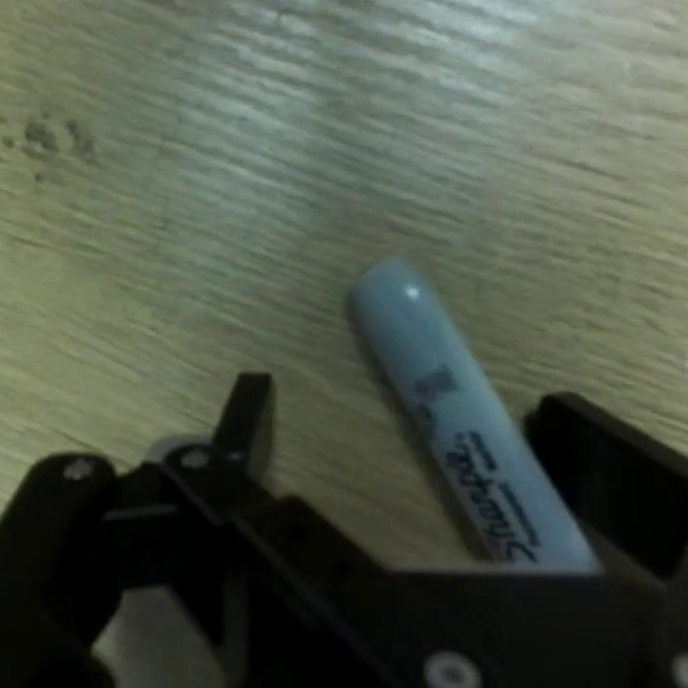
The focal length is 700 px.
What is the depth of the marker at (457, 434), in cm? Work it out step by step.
Real size ≈ 1.8 cm
Edges: (429, 452), (504, 407)
Size in the image = √((504 - 429)² + (452 - 407)²) = 87 px
Distance from the camera = focal length · real size / size in the image = 700 · 1.8 / 87 = 14.5 cm
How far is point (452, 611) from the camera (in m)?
0.085
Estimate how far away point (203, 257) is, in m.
0.166
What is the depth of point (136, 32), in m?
0.167
